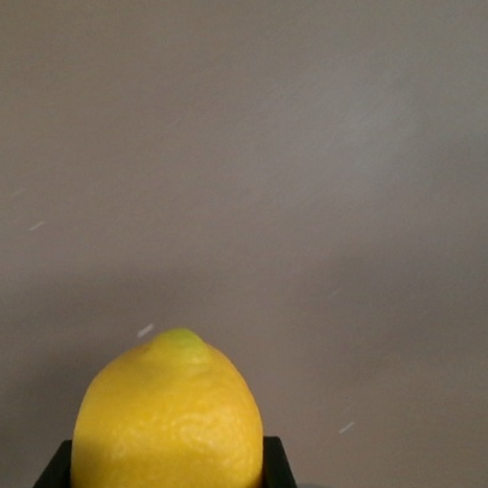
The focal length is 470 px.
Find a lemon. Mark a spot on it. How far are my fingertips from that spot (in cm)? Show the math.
Where the fingertips would meet: pixel (170, 458), depth ≈ 16.4 cm
Lemon: pixel (167, 462), depth ≈ 12.1 cm
Ahead = object depth - fingertip depth = 12.1 - 16.4 = -4.3 cm
Right of the fingertips ≈ 0.2 cm
Down from the fingertips ≈ -1.4 cm
Total distance = √(ahead² + right² + down²) = √((-4.3)² + 0.2² + (-1.4)²) = 4.5 cm
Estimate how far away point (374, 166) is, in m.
0.31
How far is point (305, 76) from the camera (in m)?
0.30
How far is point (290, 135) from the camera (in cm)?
30.8
